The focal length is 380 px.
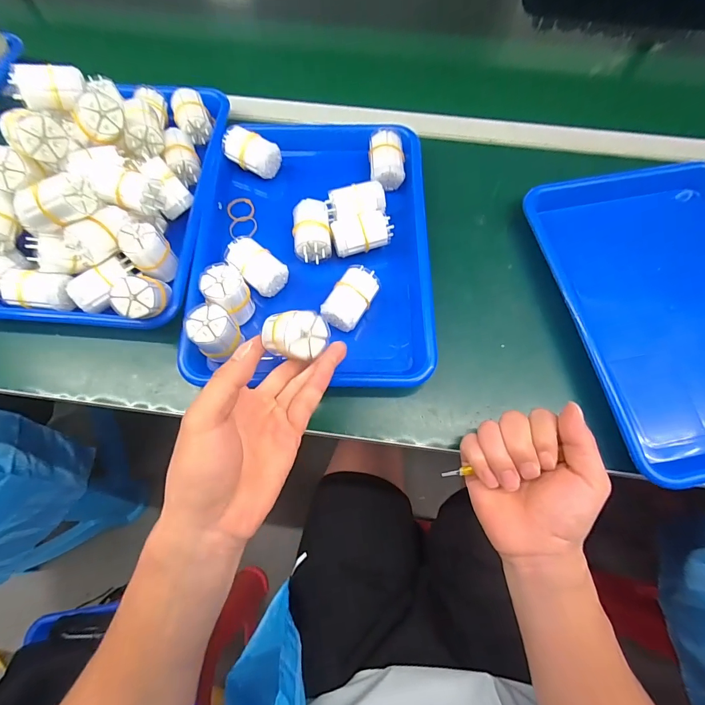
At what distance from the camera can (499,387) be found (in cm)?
38.2

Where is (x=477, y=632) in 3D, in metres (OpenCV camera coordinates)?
(0.144, 0.322, 0.434)

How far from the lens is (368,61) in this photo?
1777 millimetres

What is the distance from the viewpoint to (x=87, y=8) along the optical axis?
1432 mm

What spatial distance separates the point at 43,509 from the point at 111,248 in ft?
1.93

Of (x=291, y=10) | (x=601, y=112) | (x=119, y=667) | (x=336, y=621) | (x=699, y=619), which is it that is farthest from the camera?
(x=291, y=10)

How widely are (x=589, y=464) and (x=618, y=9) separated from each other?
0.85 metres

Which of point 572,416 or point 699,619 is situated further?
point 699,619

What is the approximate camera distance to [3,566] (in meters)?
0.67

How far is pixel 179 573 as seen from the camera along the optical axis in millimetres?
229

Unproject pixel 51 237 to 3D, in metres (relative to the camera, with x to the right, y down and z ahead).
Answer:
(-0.297, -0.113, 0.373)

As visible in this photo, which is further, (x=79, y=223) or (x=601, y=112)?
(x=601, y=112)

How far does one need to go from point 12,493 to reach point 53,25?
1.72 meters

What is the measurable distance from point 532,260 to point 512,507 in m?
0.27

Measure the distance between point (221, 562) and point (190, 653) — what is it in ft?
0.27

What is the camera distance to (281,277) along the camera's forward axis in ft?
1.30

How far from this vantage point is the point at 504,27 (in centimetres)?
137.2

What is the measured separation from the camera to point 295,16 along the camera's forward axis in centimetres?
169.9

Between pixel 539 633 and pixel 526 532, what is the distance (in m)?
0.09

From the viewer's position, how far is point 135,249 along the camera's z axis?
0.37 metres

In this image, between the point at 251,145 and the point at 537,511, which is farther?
the point at 251,145

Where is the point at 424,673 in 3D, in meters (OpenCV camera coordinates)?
(0.070, 0.315, 0.371)

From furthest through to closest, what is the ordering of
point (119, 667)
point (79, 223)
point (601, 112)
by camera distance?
point (601, 112) → point (79, 223) → point (119, 667)
